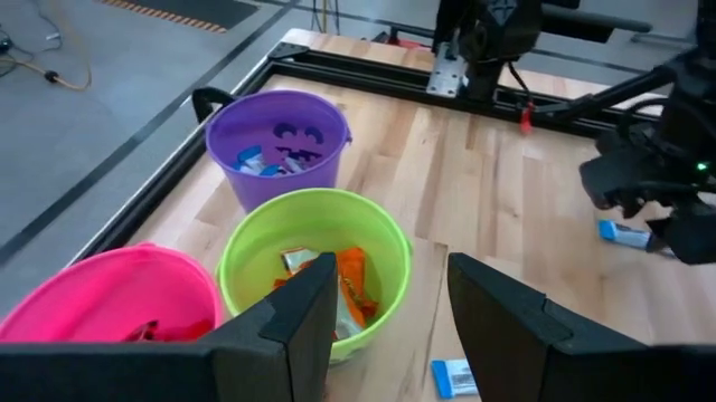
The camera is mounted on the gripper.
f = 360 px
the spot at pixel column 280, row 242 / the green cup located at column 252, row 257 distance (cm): 3.6
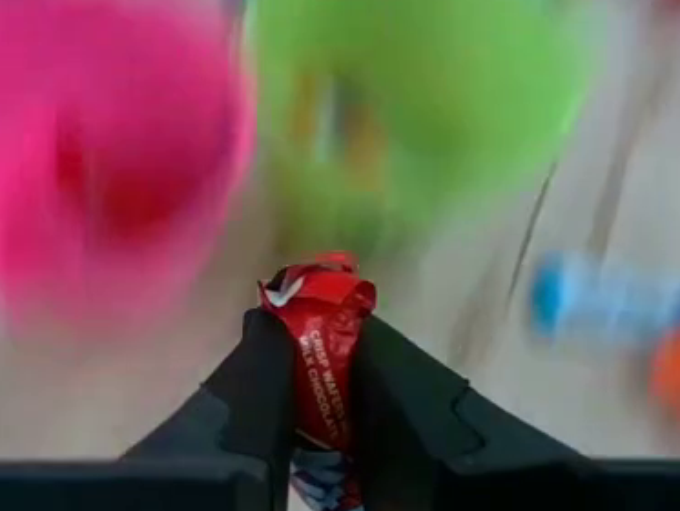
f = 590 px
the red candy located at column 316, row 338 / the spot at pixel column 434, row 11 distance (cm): 27.1
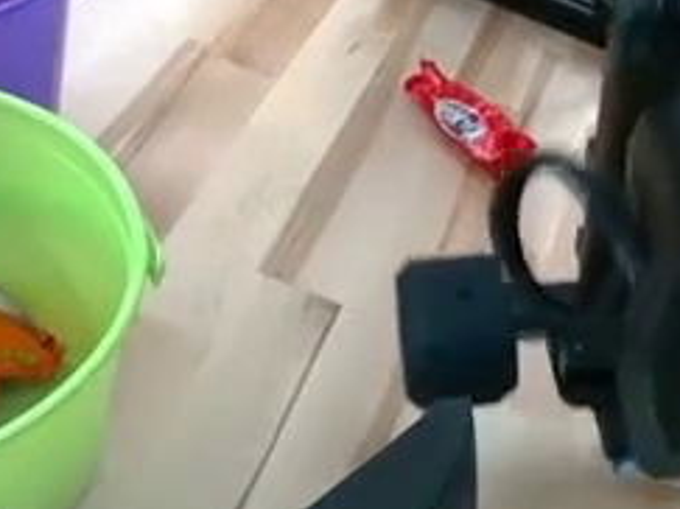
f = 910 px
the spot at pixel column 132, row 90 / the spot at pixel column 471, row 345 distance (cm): 27.1
